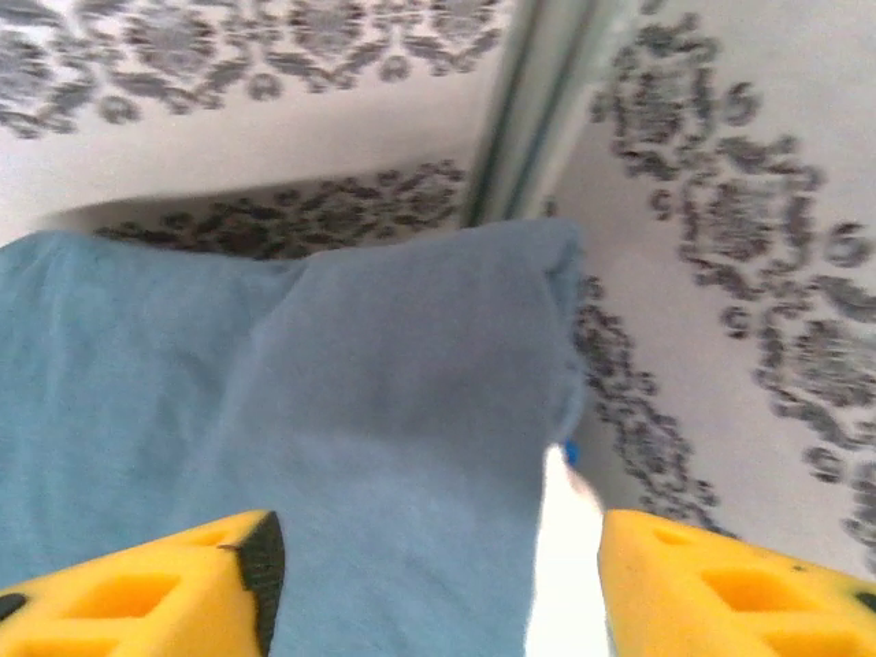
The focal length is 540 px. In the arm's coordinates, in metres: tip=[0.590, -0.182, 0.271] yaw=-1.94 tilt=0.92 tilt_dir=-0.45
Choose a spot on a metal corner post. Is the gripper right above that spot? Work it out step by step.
Metal corner post: pixel (527, 110)
Spot straight below the gripper: (413, 564)
Gap right in the picture ≈ 0.057 m
Gap up in the picture ≈ 0.216 m
Picture right, in the arm's axes = (cos(yaw), sin(yaw)) = (cos(-1.94), sin(-1.94)) = (-0.361, -0.933)
Picture up, in the arm's axes = (-sin(yaw), cos(yaw)) = (0.933, -0.361)
Move = gap right × picture right + gap up × picture up = 0.057 × (-0.361, -0.933) + 0.216 × (0.933, -0.361) = (0.181, -0.131) m
Target = tip + move = (0.590, -0.182) + (0.181, -0.131) = (0.771, -0.313) m
Distance to move = √(0.181² + (-0.131)²) = 0.223 m
Lined up (within 0.02 m)? 0.223 ≥ 0.02, so no
